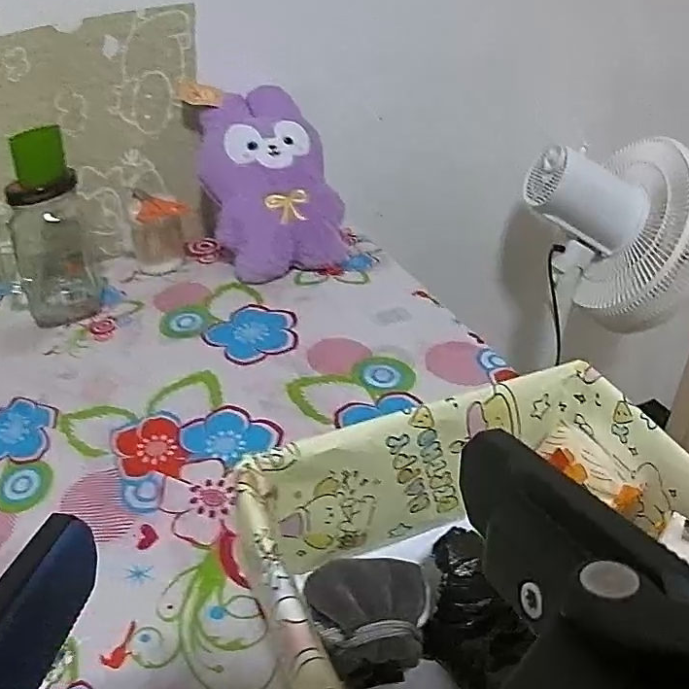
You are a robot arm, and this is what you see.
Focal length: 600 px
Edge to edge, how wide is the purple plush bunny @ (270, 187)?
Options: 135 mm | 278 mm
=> 135 mm
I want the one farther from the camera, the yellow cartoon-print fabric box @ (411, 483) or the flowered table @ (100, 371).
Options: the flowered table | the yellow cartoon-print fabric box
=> the flowered table
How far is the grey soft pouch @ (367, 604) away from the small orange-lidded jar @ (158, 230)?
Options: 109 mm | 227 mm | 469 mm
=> 469 mm
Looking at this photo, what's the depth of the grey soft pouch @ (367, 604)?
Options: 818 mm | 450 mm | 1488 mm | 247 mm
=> 247 mm
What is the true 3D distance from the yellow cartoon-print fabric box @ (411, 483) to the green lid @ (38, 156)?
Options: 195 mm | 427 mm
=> 427 mm
